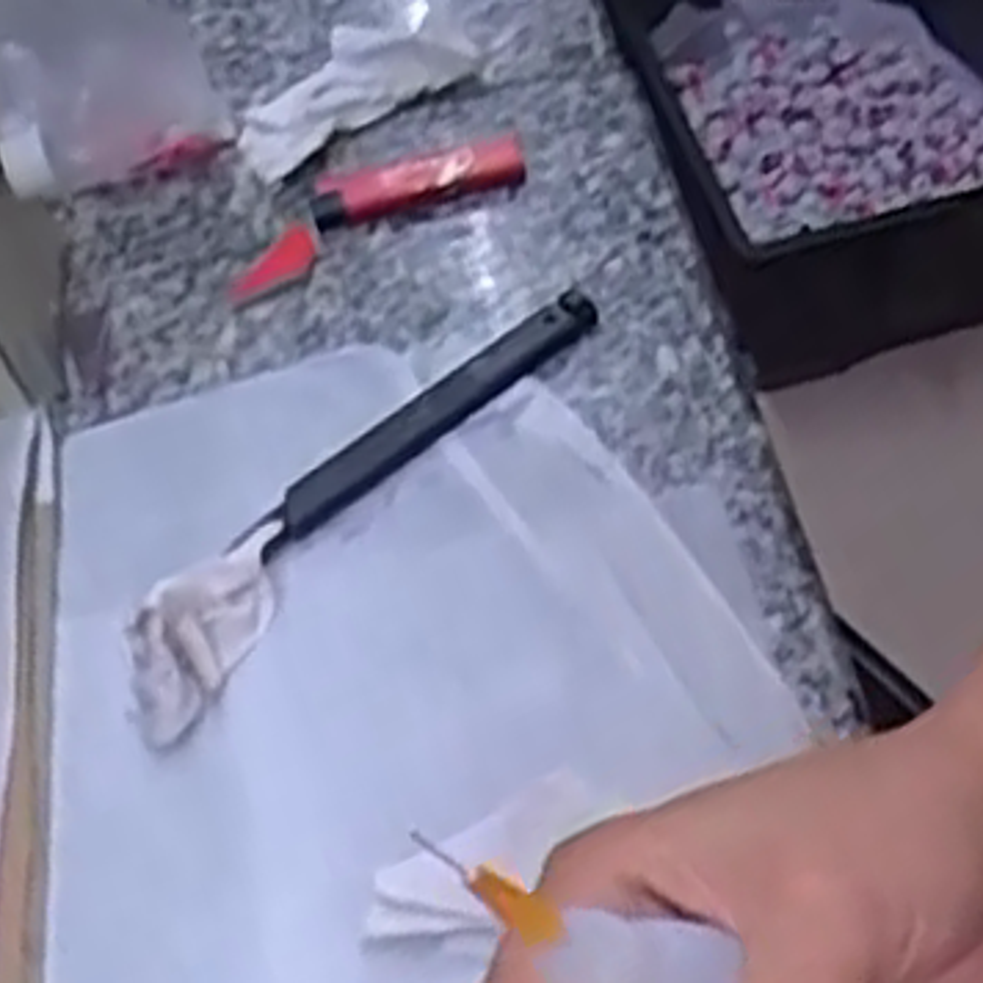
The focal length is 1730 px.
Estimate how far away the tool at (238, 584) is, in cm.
51.8
